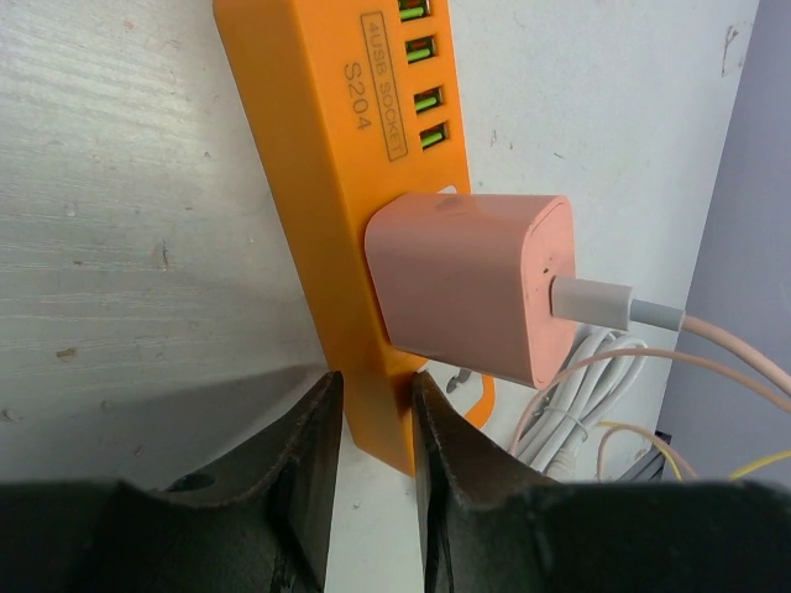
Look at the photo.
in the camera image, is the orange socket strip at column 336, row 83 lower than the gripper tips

Nope

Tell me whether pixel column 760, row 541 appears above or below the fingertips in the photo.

Below

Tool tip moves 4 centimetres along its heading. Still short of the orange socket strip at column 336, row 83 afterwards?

Nope

